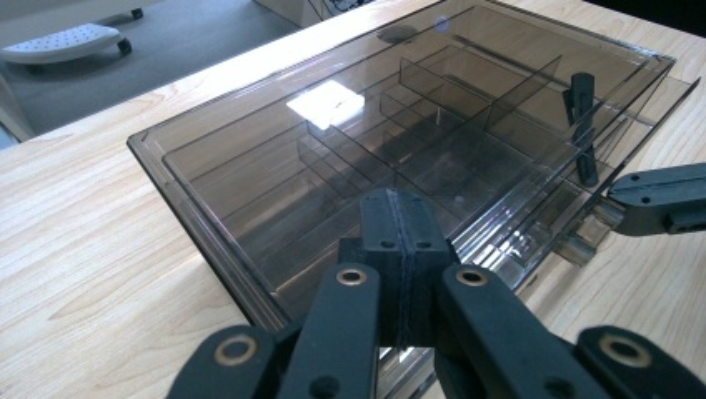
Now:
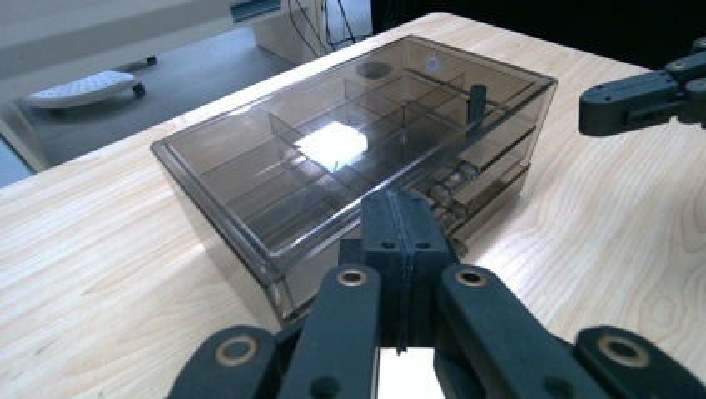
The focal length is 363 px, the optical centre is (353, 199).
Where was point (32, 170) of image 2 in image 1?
[11, 134]
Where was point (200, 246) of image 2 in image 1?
[198, 257]
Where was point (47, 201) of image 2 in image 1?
[6, 191]
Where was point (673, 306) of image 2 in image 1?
out of view
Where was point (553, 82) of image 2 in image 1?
[672, 62]
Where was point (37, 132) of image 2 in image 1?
[14, 90]
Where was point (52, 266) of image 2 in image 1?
[11, 279]
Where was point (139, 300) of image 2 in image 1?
[121, 328]
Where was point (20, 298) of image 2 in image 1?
out of view
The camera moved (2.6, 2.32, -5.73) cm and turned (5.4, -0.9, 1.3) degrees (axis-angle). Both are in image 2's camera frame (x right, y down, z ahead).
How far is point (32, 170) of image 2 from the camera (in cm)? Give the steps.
Same point in image 1: (11, 134)
Lens distortion: small
Without the rotation = (11, 134) rotated by (-5.4, 0.9, -1.3) degrees = (24, 177)
Disparity in x = 24 − 32 = -8 px, too small to triangulate
Estimated depth ≈ 112.3 cm
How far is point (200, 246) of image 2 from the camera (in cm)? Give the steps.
Same point in image 1: (198, 257)
Lens distortion: small
Without the rotation = (198, 257) rotated by (-5.4, 0.9, -1.3) degrees = (203, 296)
Disparity in y = 296 − 246 = 50 px
Pixels from centre = 296 − 199 = 97 px
Depth = (focal length × move down − pixels from centre × move ahead) / disparity = (363 × 2.32 − 97 × (-5.73)) / 50 = (842.16 − (-555.81)) / 50 = 1397.97 / 50 = 28.0 cm
